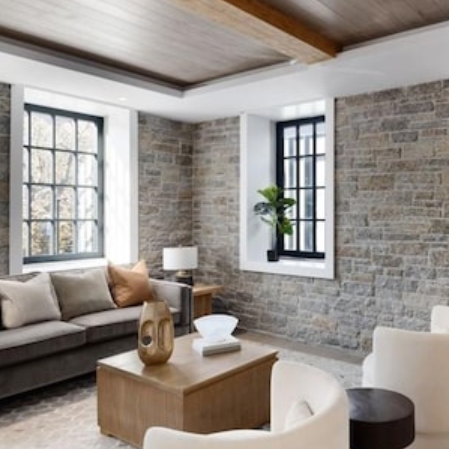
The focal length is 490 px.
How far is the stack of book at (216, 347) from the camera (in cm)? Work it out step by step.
Edges: (192, 347), (241, 346)
Actual span ≈ 31.7 cm
Span in the image = √((241 − 192)² + (347 − 346)²) = 49 px
Distance = focal length × actual span ÷ span in the image = 490 × 31.7 ÷ 49 = 317.0 cm
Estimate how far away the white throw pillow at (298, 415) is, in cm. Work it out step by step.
Edges: (283, 428), (313, 410)
Actual span ≈ 12.2 cm
Span in the image = √((313 − 283)² + (428 − 410)²) = 35 px
Distance = focal length × actual span ÷ span in the image = 490 × 12.2 ÷ 35 = 170.8 cm
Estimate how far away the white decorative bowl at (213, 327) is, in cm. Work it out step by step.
Edges: (194, 326), (238, 323)
Actual span ≈ 29.6 cm
Span in the image = √((238 − 194)² + (326 − 323)²) = 44 px
Distance = focal length × actual span ÷ span in the image = 490 × 29.6 ÷ 44 = 329.6 cm
